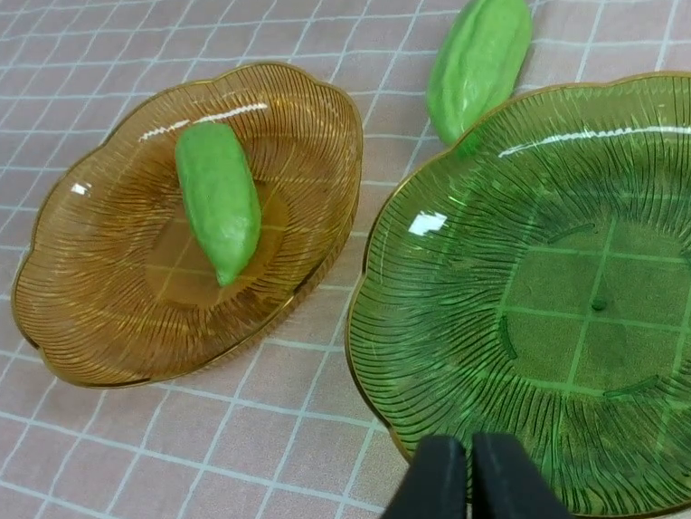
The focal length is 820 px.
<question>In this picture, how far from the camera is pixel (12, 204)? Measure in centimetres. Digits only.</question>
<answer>69.3</answer>
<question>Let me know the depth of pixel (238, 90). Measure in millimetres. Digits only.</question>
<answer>561</answer>
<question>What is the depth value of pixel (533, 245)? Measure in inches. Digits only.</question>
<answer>14.4</answer>
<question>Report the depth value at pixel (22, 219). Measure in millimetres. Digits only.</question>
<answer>675</answer>
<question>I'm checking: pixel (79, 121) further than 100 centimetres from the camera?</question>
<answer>No.</answer>
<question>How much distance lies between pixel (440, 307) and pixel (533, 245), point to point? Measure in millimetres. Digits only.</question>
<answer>54</answer>
